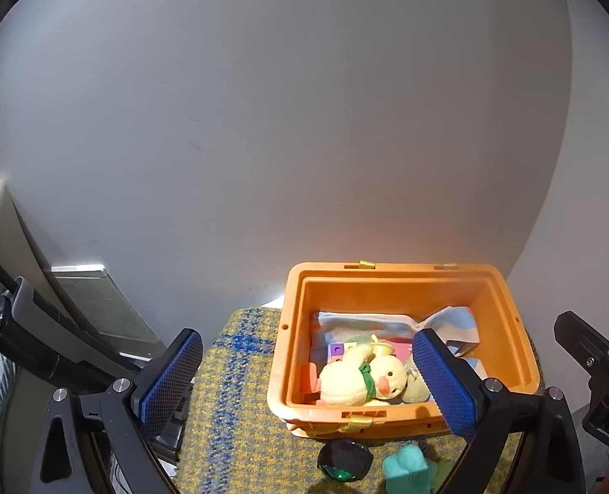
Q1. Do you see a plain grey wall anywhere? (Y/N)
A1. Y

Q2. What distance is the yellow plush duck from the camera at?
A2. 25.5 cm

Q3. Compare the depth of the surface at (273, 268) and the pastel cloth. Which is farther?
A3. the surface at (273, 268)

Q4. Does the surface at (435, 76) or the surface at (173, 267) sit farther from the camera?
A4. the surface at (173, 267)

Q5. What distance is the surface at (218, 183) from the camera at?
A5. 30.2 cm

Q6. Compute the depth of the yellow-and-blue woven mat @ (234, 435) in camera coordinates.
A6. 27.1 cm

